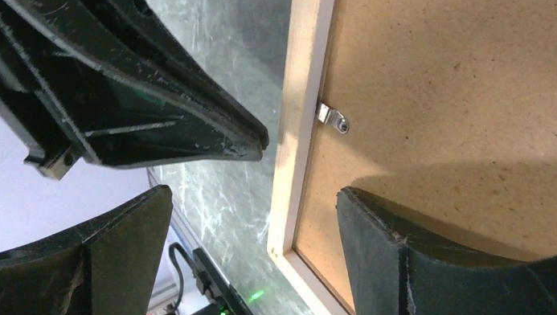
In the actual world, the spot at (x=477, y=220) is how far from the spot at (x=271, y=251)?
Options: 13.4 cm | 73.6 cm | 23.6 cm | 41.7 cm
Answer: 13.4 cm
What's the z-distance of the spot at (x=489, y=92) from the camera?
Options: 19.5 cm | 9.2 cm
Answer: 9.2 cm
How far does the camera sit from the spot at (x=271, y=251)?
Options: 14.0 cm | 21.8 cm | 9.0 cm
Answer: 21.8 cm
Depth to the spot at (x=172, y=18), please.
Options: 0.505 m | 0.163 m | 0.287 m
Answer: 0.287 m
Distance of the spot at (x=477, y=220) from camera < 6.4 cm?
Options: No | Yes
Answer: No
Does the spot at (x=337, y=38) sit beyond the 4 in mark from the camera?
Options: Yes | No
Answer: Yes
